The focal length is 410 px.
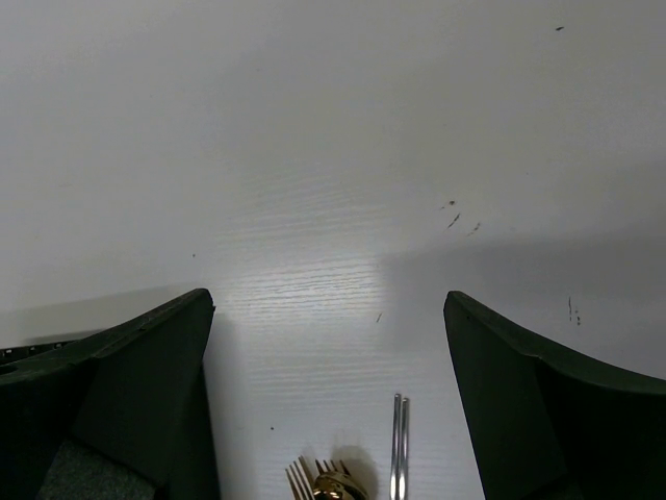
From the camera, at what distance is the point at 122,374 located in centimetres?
9.0

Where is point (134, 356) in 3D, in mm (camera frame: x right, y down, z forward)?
(-49, 26, 95)

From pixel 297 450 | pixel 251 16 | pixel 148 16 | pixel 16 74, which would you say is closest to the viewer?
pixel 297 450

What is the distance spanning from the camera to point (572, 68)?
243mm

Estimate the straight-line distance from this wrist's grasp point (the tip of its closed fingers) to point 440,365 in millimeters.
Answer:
145

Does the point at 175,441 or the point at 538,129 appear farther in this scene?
the point at 538,129

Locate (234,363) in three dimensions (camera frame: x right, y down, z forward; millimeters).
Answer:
(-82, 88, 310)

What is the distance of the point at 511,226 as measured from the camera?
25.2 cm

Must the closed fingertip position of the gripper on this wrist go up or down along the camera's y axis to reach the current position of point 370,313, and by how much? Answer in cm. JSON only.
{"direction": "down", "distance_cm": 2.6}

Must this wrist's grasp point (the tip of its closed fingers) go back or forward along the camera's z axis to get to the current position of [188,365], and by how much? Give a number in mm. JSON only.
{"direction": "back", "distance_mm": 21}

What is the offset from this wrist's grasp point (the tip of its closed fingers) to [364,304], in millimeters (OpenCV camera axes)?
(21, 20, 130)

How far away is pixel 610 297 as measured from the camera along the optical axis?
234 mm

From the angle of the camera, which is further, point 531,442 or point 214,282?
point 214,282

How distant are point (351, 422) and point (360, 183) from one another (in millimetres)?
164

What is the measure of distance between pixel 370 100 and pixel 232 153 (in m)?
0.11

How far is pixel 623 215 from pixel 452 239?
0.10 m

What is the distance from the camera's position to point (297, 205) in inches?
11.69

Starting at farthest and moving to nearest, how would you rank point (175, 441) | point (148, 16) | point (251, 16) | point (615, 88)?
1. point (148, 16)
2. point (251, 16)
3. point (615, 88)
4. point (175, 441)

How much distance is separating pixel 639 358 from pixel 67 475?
26.9 cm

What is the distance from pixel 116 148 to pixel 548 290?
35.6 cm

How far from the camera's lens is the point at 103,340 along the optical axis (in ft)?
0.31

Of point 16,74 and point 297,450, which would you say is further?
point 16,74

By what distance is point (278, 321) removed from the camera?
0.30m

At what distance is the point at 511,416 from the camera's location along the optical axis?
9.0cm

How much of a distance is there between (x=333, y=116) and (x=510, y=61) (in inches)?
4.71

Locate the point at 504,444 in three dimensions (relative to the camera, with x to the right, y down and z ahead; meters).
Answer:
(0.038, 0.046, 0.094)

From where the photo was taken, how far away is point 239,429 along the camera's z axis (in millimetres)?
307
